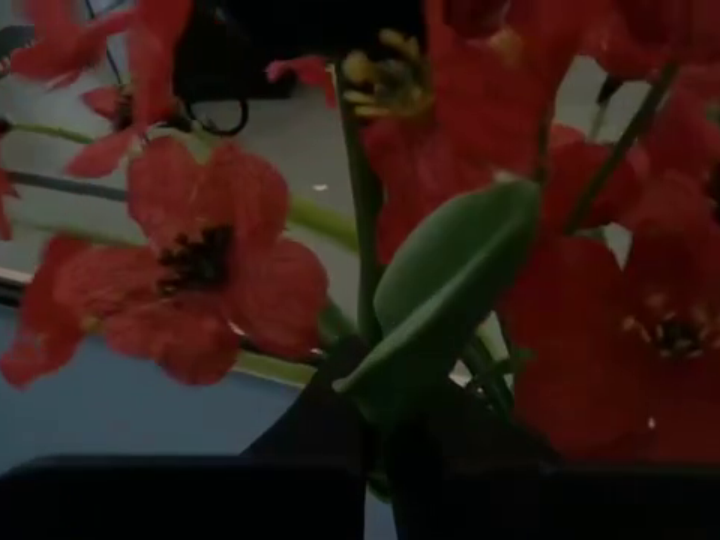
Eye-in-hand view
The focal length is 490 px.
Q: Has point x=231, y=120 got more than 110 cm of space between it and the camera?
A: yes
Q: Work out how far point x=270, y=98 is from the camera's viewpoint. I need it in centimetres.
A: 239.4 cm
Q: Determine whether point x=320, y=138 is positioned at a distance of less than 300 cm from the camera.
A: yes
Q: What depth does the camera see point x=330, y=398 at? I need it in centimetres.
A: 7.4 cm
